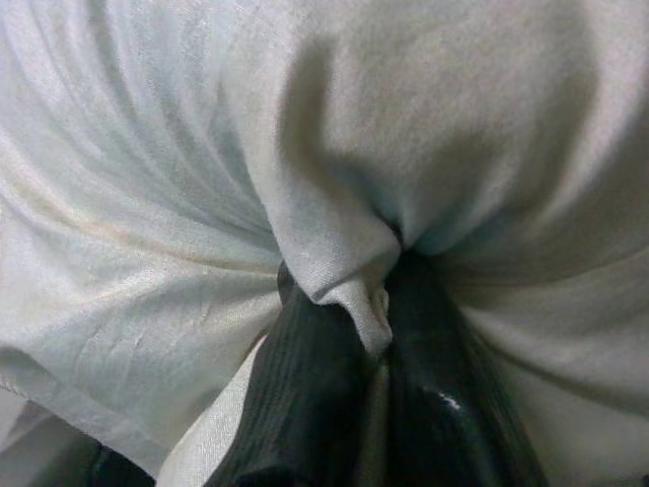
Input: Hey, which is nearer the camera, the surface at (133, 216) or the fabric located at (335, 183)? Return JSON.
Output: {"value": "fabric located at (335, 183)"}
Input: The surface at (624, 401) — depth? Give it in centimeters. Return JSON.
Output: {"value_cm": 8.2}
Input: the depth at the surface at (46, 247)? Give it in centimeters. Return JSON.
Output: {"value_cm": 11.3}
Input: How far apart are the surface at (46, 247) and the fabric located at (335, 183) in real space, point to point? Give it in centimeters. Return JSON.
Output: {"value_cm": 9.5}
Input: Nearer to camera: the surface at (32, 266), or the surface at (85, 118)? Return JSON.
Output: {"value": "surface at (85, 118)"}
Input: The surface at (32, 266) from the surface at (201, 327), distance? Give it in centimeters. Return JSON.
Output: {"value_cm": 5.5}
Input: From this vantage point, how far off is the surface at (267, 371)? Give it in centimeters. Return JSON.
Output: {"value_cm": 6.1}
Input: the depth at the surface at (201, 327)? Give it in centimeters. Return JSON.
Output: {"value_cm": 10.1}
